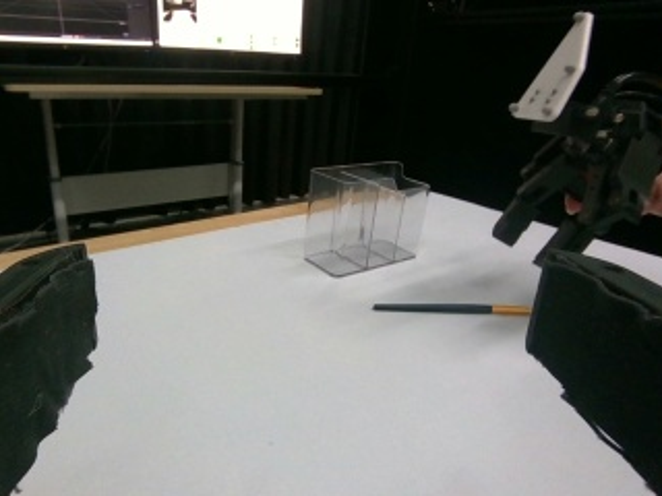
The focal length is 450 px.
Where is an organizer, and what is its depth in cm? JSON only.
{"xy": [367, 201], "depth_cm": 45.0}
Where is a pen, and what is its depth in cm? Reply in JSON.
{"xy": [385, 306], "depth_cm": 41.0}
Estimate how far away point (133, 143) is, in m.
2.095
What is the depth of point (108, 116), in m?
1.993
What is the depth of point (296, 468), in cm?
24.4
